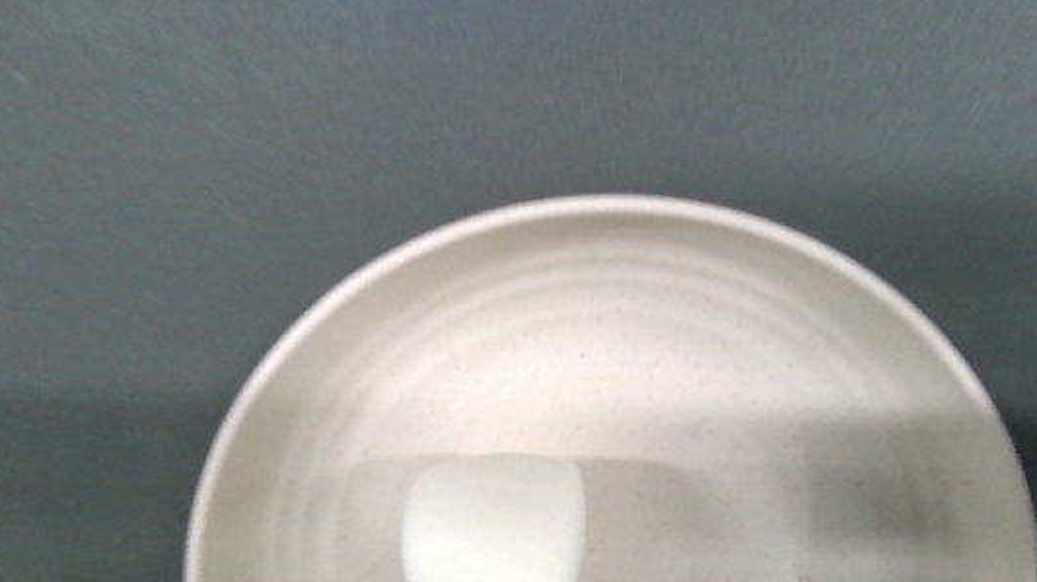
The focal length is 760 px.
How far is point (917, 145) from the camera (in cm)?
17.4
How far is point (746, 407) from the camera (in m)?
0.185
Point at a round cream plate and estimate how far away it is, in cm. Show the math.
Pixel: (812, 530)
Opposite edges: (227, 421), (1036, 539)
Span in the image = √((1036 − 227)² + (539 − 421)²) = 818 px
Physical span ≈ 18.6 cm
Distance = focal length × physical span ÷ span in the image = 760 × 18.6 ÷ 818 = 17.3 cm
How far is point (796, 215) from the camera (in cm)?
17.9
